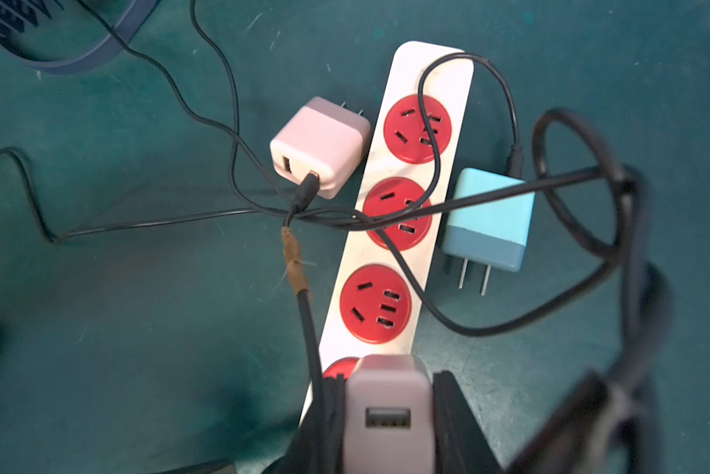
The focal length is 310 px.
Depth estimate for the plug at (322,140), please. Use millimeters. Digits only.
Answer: 184
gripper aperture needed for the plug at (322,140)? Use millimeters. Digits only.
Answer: 49
